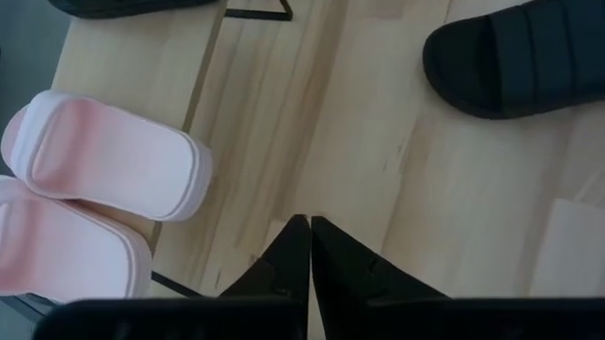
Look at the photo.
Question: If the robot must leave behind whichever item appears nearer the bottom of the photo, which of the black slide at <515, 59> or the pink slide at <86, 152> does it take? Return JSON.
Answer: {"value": "the black slide"}

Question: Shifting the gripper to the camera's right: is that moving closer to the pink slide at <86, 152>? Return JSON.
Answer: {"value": "no"}

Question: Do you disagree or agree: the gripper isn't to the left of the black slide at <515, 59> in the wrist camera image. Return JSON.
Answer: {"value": "disagree"}

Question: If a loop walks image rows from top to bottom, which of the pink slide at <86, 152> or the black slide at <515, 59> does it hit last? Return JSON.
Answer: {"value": "the pink slide"}

